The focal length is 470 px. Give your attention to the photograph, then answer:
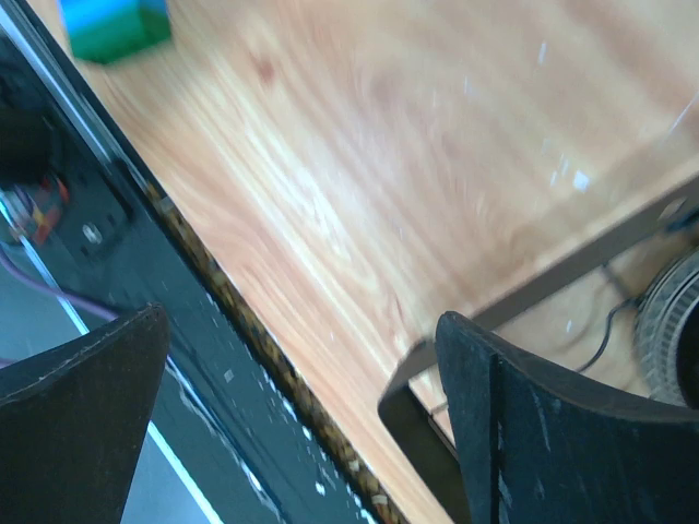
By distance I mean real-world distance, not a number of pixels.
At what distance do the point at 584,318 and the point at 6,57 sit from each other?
46.2 cm

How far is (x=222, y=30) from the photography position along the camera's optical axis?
0.302 meters

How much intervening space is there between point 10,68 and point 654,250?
47.0cm

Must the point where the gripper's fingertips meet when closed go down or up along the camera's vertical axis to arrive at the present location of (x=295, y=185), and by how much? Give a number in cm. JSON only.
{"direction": "up", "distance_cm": 6.7}

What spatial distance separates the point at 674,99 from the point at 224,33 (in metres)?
0.260

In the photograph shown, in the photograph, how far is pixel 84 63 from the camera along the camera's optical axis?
0.341 m

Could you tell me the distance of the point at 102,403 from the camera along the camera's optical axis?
10.1 cm

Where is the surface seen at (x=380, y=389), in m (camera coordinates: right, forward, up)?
(0.020, 0.311, -0.084)

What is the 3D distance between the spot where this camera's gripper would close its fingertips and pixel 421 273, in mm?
153

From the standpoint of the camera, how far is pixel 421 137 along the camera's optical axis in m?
0.276

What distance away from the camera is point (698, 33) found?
0.230 meters

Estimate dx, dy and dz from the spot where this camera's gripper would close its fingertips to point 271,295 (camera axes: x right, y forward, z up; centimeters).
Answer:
(-3.9, 17.6, -0.6)

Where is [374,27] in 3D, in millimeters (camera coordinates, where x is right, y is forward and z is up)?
(14, 273, 137)

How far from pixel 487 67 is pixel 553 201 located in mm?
81

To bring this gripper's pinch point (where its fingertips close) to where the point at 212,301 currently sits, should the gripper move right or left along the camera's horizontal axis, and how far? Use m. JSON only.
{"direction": "left", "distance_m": 0.085}

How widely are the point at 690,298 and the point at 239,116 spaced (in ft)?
0.885

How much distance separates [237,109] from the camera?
1.013 ft

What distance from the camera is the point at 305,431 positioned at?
0.335 m

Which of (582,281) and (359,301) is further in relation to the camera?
(359,301)

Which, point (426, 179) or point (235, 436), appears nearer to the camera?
point (426, 179)

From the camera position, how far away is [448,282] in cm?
28.5

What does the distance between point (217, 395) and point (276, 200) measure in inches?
6.27

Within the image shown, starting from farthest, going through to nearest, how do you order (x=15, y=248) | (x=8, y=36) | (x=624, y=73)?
(x=15, y=248)
(x=8, y=36)
(x=624, y=73)

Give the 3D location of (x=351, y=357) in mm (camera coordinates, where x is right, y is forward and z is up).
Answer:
(1, 313, -64)

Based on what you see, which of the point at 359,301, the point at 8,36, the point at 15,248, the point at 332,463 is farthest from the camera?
the point at 15,248

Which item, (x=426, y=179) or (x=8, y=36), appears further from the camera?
(x=8, y=36)

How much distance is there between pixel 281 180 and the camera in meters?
0.308
